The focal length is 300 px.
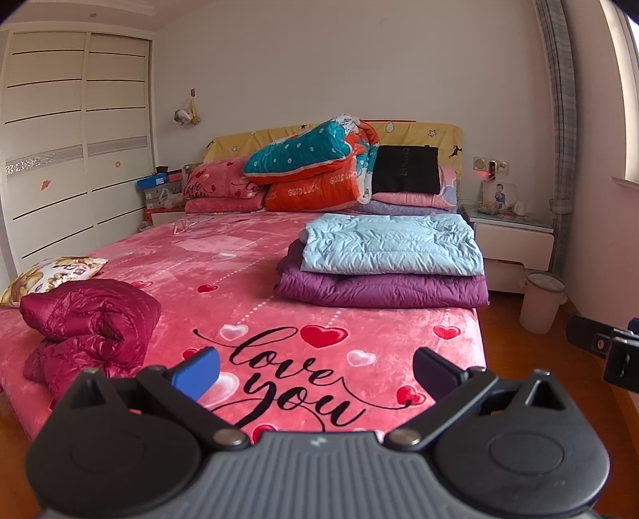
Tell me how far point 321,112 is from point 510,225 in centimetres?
142.7

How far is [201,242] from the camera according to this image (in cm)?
113.9

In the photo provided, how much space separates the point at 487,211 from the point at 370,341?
1.53 m

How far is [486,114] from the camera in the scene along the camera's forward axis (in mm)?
1456

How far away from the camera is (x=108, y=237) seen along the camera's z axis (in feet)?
7.13

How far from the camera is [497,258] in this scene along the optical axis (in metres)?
1.44

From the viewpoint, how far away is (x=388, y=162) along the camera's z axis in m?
1.49

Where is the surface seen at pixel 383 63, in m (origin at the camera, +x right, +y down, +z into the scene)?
(0.432, -1.443, 1.547)

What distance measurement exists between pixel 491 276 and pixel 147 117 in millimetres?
3248

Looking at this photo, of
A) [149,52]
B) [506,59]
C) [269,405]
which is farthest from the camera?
[149,52]

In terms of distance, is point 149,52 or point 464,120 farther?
point 149,52

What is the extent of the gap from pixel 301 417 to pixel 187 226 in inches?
55.62

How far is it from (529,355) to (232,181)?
1.82m

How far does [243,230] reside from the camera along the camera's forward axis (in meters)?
1.29

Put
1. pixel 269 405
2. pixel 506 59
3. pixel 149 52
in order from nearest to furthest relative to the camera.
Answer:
1. pixel 269 405
2. pixel 506 59
3. pixel 149 52

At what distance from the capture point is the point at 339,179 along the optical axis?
1380mm

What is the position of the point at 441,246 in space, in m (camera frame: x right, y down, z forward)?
(0.302, -0.087, 0.680)

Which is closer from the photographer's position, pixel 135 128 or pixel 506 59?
pixel 506 59

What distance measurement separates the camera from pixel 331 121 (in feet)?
4.10

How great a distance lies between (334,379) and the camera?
40.8 centimetres

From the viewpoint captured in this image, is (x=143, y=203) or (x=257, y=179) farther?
(x=143, y=203)

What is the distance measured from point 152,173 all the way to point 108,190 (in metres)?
0.47

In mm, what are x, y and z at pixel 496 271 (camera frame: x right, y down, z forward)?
(1027, -57, 1494)
